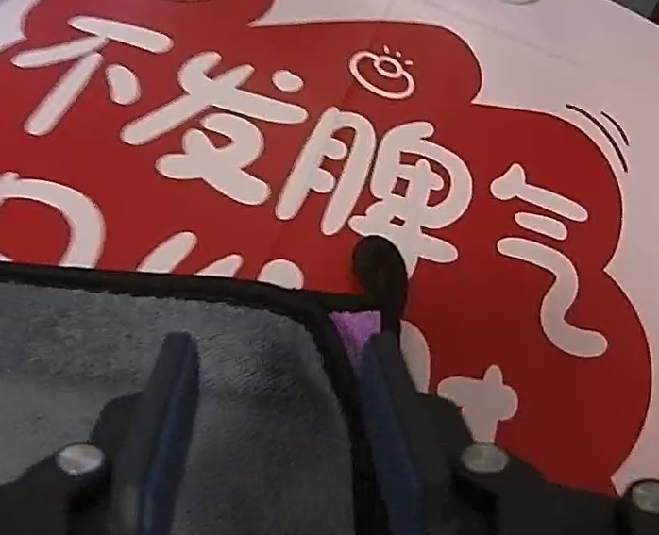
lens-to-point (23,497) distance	0.068 meters.
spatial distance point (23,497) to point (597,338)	0.209 meters.
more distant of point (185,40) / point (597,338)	Point (185,40).
